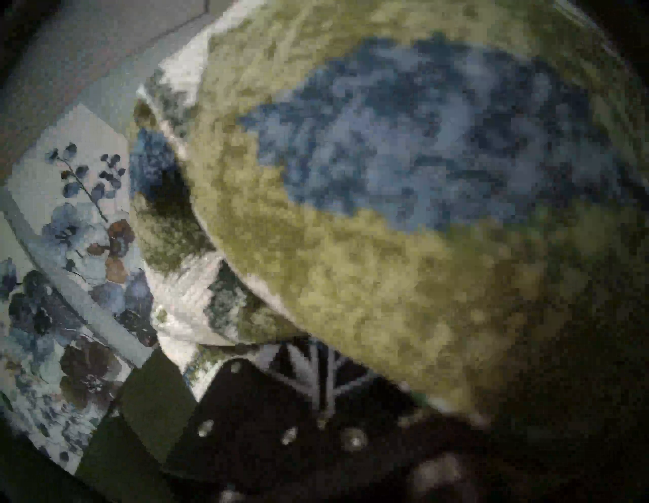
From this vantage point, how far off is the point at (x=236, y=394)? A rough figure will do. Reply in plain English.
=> The point at (x=236, y=394) sits about 69 mm away.
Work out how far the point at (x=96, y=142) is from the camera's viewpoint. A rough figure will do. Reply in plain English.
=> 961 mm.
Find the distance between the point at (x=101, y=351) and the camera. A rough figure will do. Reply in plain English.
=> Somewhere near 770 mm.
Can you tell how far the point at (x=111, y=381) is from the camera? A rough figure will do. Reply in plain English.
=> Depth: 750 mm.
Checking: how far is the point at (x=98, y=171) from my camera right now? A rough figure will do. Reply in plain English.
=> That's 933 mm.
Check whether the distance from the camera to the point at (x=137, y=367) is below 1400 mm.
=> yes
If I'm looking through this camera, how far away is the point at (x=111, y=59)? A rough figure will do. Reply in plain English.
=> Close to 1096 mm.
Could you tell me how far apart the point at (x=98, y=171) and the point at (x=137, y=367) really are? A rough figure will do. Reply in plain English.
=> I get 869 mm.
